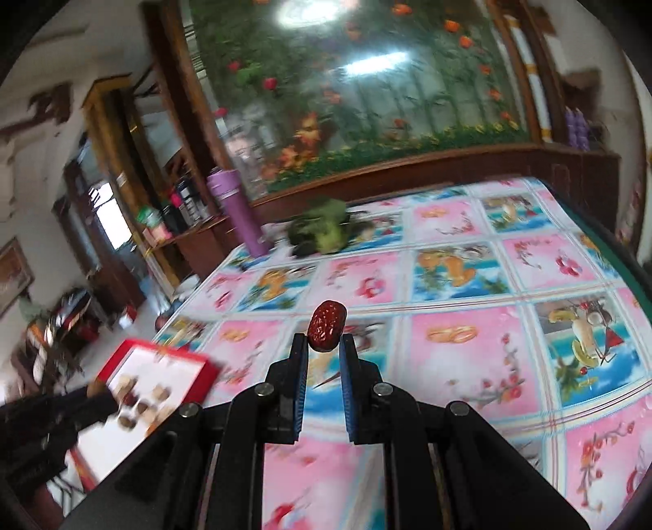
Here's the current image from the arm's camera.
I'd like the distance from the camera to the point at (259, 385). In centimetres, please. around 7.8 cm
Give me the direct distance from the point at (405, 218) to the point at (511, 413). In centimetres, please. around 40.2 cm
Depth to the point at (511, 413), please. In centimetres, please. around 13.1 cm
